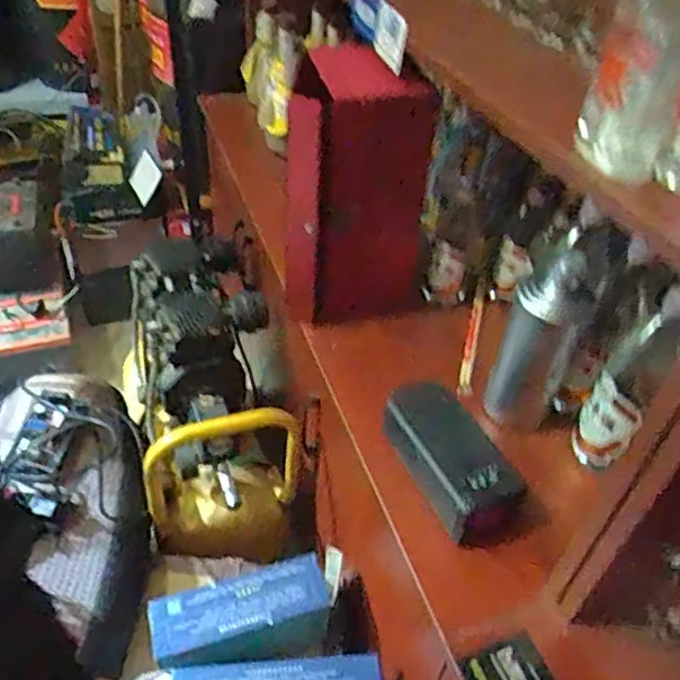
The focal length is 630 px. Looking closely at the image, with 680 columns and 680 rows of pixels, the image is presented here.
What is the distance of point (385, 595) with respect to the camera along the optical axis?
0.793 metres

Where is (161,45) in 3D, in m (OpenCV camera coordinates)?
(-0.380, -0.627, 1.347)

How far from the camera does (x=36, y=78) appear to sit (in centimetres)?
190.3

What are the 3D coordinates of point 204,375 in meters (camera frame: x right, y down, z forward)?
(-0.216, 0.056, 1.007)

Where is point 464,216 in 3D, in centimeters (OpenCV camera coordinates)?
(17.3, -17.1, 87.8)

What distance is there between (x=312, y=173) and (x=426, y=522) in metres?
0.385

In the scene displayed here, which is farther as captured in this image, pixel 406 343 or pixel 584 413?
pixel 406 343

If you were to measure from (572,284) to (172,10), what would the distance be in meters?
1.145

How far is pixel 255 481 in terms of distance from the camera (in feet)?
3.419

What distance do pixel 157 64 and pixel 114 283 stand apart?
0.543m

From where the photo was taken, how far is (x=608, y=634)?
0.533 m

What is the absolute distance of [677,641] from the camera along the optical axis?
0.517 metres

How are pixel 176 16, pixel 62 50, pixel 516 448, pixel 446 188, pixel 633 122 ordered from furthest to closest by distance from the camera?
1. pixel 62 50
2. pixel 176 16
3. pixel 446 188
4. pixel 516 448
5. pixel 633 122

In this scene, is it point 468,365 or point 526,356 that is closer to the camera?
point 526,356

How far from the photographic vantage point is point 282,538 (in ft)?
3.464

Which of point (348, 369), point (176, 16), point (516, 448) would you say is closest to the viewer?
point (516, 448)

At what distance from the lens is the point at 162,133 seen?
4.951ft

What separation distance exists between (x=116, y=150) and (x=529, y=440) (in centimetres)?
127.6

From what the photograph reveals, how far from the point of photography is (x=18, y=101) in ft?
6.164

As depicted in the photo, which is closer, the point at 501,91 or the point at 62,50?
the point at 501,91

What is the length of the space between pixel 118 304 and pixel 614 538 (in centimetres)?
138.9

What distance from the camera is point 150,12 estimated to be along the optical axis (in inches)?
51.60

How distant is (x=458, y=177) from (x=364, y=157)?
177 millimetres
